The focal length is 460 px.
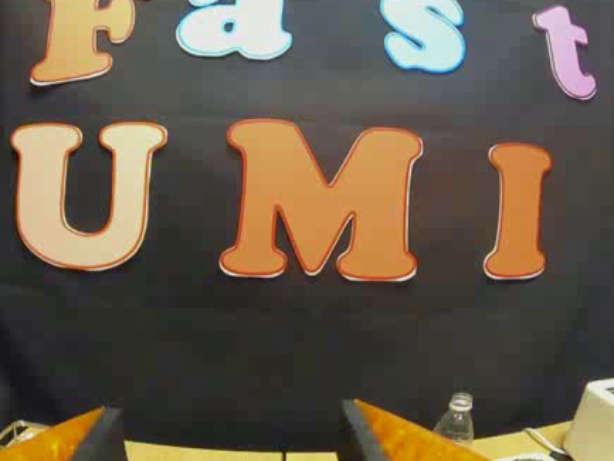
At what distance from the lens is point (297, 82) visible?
831mm

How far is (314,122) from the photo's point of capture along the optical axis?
0.82 m

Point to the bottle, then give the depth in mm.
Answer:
(455, 419), 553 mm

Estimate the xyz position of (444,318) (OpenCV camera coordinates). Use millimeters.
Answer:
(277, 197, 860)

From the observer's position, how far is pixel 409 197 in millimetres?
845

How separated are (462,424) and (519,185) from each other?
0.57 meters

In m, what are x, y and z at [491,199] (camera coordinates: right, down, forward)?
(0.381, -0.067, 0.878)

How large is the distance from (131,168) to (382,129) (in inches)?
18.91

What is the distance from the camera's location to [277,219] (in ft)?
2.65

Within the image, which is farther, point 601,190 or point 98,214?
point 601,190

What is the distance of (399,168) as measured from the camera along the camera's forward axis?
84.2 centimetres

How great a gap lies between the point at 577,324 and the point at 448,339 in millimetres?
370

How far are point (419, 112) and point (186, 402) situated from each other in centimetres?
77.9

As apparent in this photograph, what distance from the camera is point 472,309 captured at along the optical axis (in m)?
0.87

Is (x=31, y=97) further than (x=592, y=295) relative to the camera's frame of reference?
No

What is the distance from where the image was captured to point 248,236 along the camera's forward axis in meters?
0.80

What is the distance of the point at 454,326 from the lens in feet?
2.84
